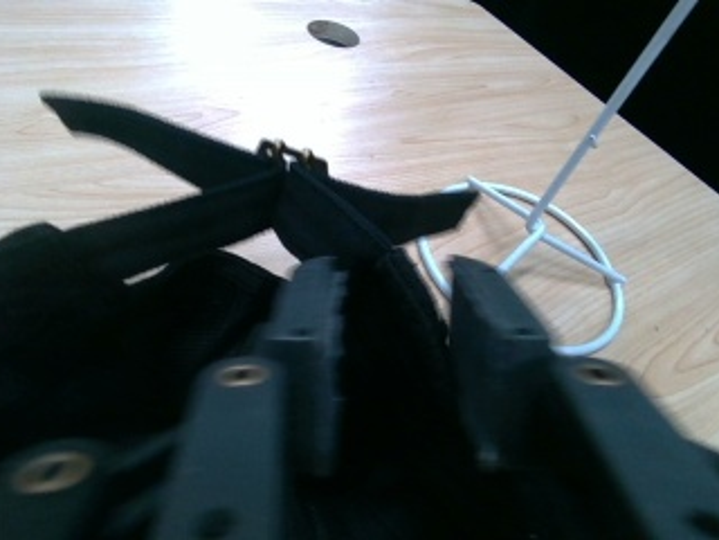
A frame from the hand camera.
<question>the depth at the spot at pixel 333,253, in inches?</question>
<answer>5 inches</answer>
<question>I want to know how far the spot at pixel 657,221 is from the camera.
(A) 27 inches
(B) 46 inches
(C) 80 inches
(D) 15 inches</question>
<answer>(D) 15 inches</answer>
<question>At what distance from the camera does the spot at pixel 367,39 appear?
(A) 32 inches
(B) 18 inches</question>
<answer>(B) 18 inches</answer>
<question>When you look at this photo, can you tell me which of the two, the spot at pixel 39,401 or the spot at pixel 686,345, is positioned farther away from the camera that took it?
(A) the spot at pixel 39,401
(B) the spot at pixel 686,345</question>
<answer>(B) the spot at pixel 686,345</answer>
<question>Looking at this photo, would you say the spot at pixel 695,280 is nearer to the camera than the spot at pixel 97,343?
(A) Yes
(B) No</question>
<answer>(B) No</answer>
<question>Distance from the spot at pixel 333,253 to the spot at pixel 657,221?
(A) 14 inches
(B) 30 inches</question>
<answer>(A) 14 inches</answer>
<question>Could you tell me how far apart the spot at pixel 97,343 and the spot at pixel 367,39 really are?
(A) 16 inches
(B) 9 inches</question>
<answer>(A) 16 inches</answer>
